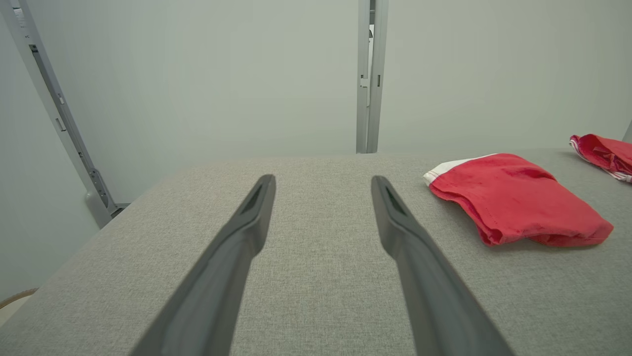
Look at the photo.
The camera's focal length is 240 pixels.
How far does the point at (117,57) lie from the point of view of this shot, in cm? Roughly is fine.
~73 cm.
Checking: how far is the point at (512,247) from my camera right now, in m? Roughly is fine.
~0.27 m.
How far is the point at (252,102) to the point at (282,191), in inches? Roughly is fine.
~20 in.
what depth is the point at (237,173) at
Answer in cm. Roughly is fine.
~48 cm.
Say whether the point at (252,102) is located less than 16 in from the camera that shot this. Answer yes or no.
No.
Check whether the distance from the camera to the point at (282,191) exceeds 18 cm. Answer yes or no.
Yes.
